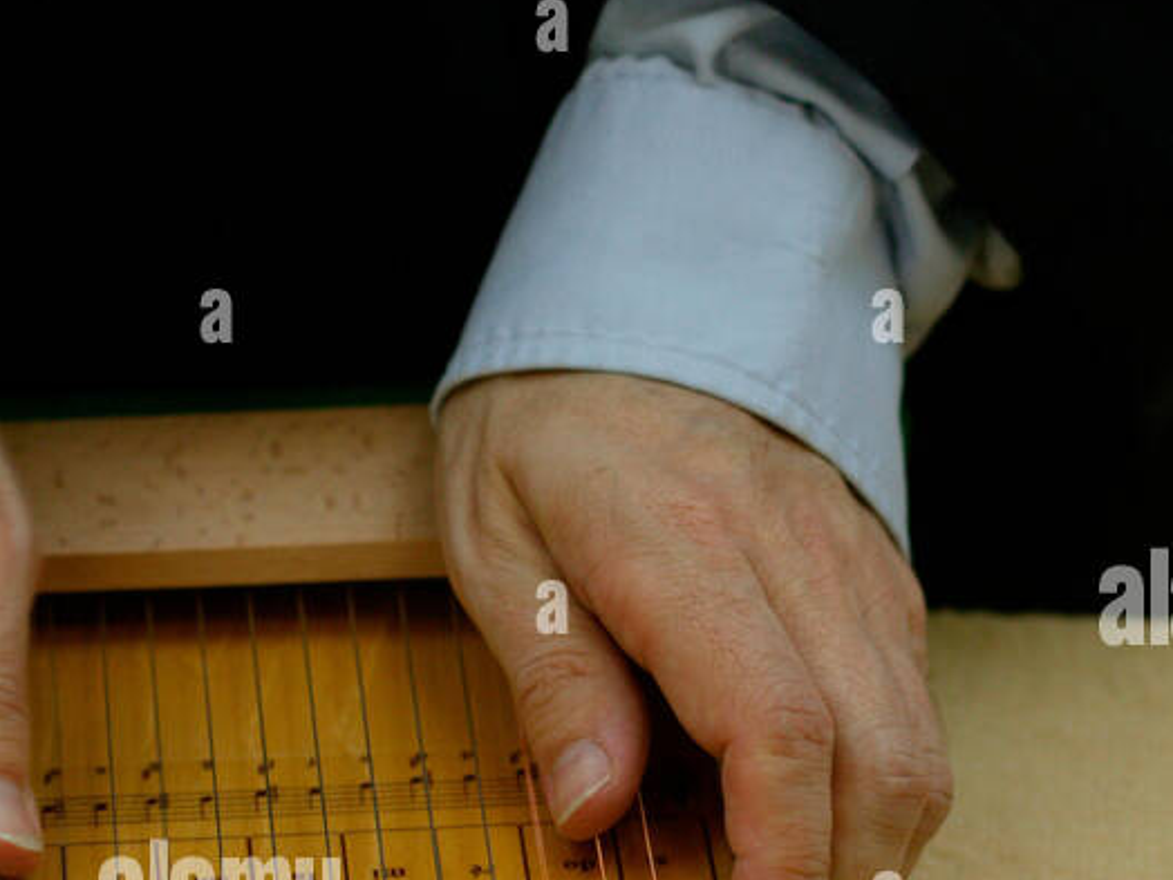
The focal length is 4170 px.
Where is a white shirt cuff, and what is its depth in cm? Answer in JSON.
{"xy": [704, 263], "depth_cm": 82.9}
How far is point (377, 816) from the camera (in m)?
0.80
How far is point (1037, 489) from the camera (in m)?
0.94
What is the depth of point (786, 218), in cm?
83.2
